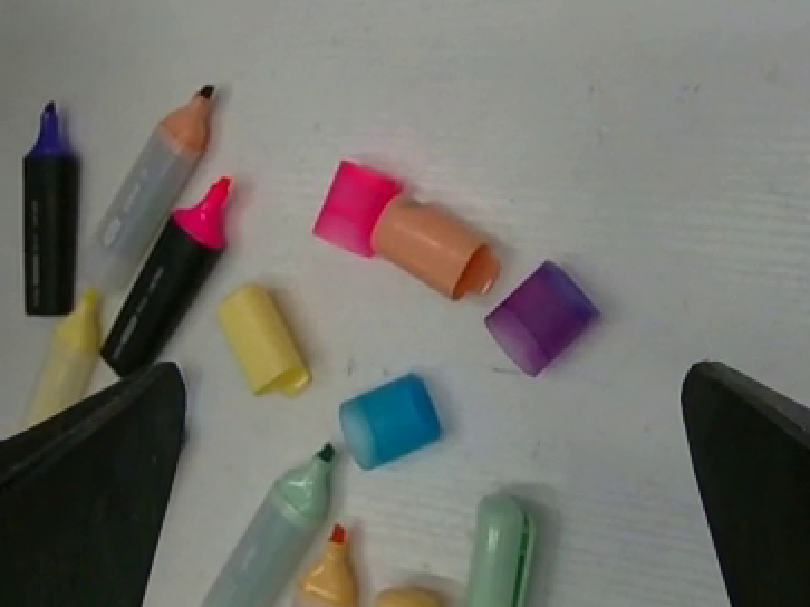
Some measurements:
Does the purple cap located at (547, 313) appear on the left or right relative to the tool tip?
right
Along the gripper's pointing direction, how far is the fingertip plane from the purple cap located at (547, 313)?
3.1 inches
